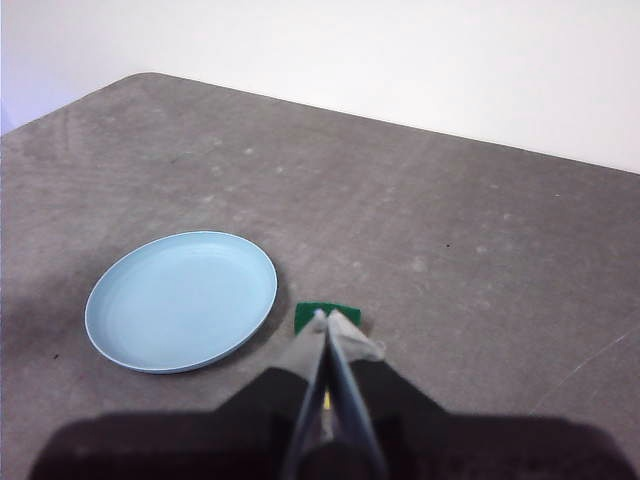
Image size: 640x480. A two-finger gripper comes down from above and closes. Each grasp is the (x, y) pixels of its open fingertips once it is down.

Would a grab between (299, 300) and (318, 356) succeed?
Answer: No

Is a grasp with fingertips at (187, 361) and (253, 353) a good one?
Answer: No

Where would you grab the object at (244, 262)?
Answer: [[159, 335], [162, 400]]

